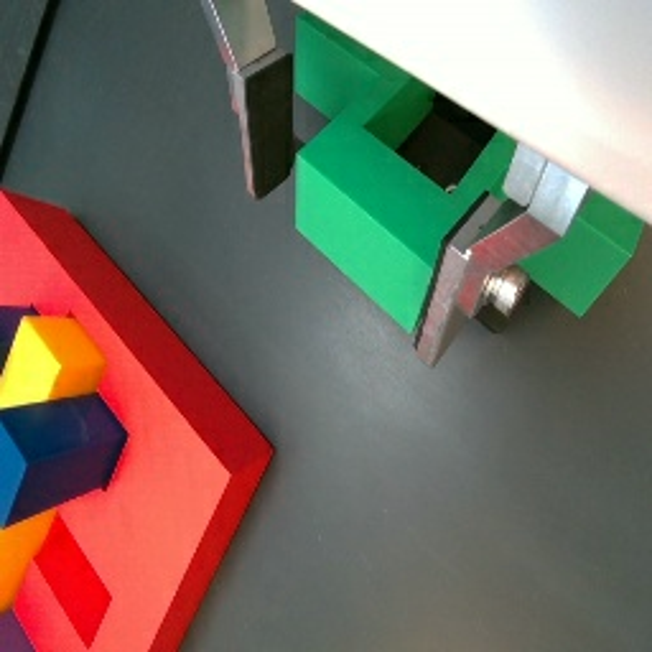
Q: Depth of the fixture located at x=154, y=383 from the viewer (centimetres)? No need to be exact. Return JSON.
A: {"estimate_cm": 22}
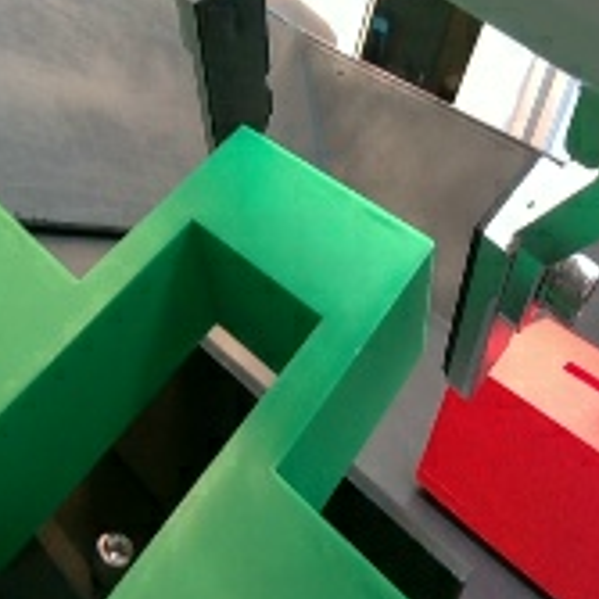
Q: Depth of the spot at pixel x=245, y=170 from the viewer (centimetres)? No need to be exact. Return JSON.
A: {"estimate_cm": 15}
